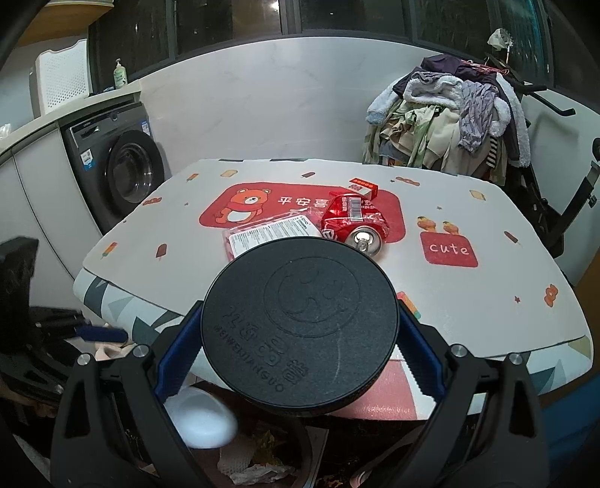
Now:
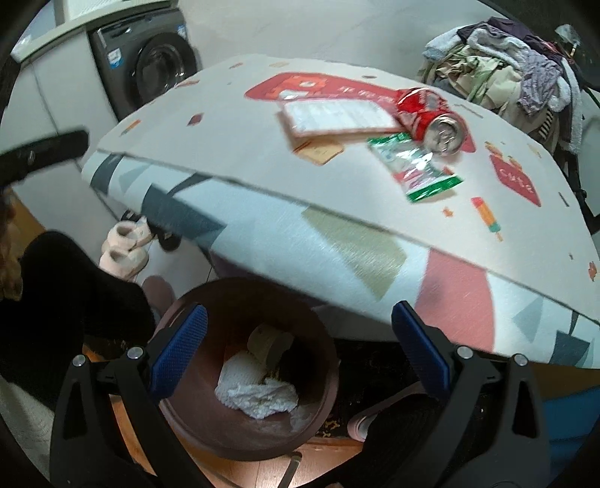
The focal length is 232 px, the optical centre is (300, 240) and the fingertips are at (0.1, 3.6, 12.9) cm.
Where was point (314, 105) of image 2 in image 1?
[252, 234]
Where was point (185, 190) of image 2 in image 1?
[163, 325]
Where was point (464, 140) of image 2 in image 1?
[384, 237]
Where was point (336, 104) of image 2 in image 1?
[270, 230]
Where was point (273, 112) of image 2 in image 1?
[220, 244]
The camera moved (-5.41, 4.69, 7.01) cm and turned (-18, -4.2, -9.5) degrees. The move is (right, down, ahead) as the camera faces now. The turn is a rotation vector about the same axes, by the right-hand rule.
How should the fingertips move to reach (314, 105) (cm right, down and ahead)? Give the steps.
Same point in image 1: (252, 234)
Lens distortion: too large to triangulate
Depth by eye ≈ 25.9 cm
Right of the camera ≈ 1.8 cm
Down from the camera ≈ -17.3 cm
Offset = (right, down, depth) − fingertips = (1.8, -17.3, 25.9) − (0.1, 3.6, 12.9) = (1.7, -20.9, 13.0) cm
Is that point where the fingertips would close? no
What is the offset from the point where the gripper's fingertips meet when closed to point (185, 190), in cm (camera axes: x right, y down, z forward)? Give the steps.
Same point in image 1: (163, 325)
Lens distortion: too large to triangulate
Depth by eye ≈ 20.1 cm
Right of the camera ≈ -11.1 cm
Down from the camera ≈ -4.8 cm
Offset = (right, down, depth) − fingertips = (-11.1, -4.8, 20.1) − (0.1, 3.6, 12.9) = (-11.2, -8.4, 7.2) cm
Is that point where the fingertips would close? no
